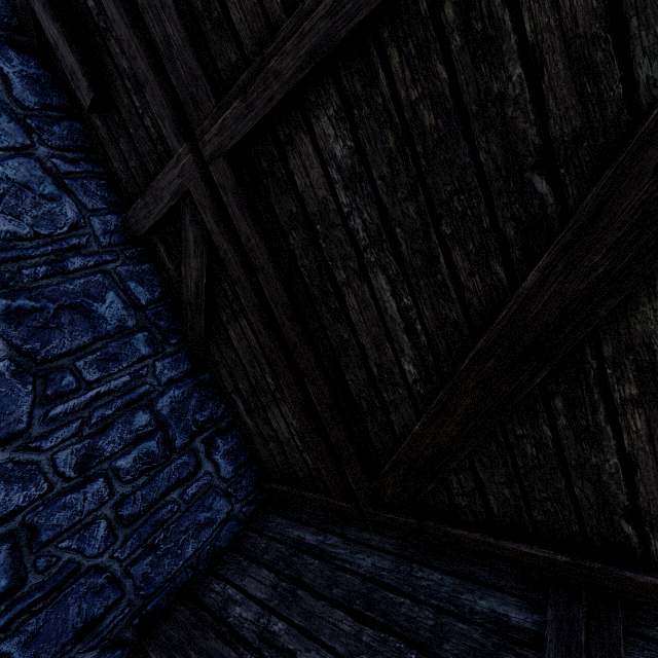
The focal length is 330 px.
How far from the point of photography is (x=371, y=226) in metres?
1.68

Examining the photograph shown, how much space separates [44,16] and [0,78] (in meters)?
0.63

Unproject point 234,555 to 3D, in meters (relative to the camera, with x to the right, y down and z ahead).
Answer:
(-0.87, 2.08, 3.03)

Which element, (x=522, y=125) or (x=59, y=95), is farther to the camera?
(x=59, y=95)

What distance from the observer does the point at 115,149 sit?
2.71m

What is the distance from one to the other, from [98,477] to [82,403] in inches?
23.2

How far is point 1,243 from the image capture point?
2.37 meters

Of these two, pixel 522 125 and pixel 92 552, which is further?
pixel 92 552

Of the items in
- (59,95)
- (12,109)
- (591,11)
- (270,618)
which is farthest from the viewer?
(59,95)

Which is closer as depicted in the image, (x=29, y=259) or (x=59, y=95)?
(x=29, y=259)

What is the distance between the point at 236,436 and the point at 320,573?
1508 mm

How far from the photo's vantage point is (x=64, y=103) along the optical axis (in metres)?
2.80

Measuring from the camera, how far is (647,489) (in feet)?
4.72

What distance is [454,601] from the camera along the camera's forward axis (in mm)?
1976

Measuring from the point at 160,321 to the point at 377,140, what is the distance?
2.53m

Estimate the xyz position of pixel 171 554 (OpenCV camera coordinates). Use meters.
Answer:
(-1.36, 1.95, 2.84)

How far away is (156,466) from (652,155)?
3.55 m

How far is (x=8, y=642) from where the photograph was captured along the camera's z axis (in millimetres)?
2094

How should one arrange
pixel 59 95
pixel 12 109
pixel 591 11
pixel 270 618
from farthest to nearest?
1. pixel 59 95
2. pixel 12 109
3. pixel 270 618
4. pixel 591 11

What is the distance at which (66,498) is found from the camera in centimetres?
240

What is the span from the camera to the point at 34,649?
217 cm

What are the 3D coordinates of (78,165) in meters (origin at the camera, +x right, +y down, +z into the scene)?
(-2.13, -1.40, 2.80)

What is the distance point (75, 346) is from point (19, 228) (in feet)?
3.13
